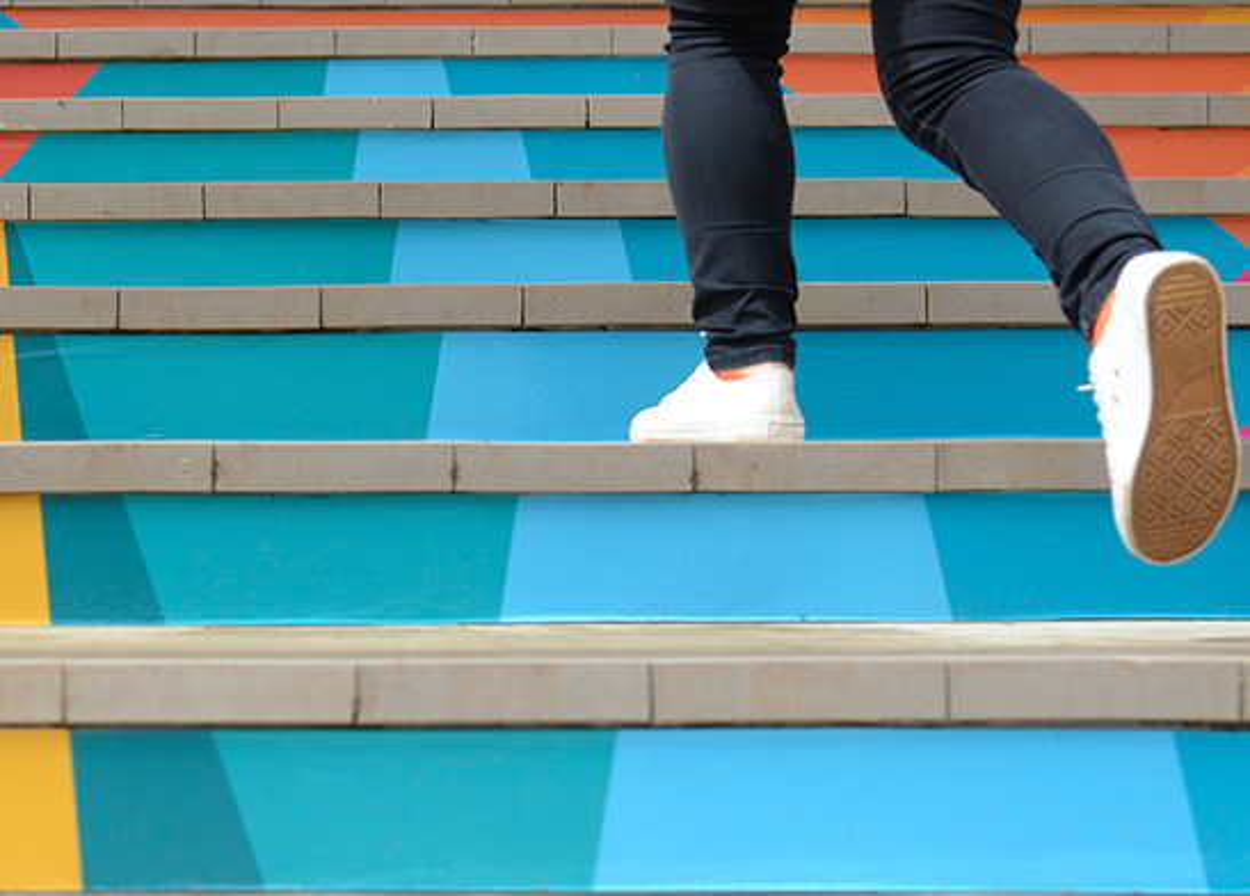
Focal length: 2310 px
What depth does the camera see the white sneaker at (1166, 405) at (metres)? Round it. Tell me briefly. Approximately 1.9 meters.
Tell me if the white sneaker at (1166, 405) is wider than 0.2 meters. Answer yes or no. No
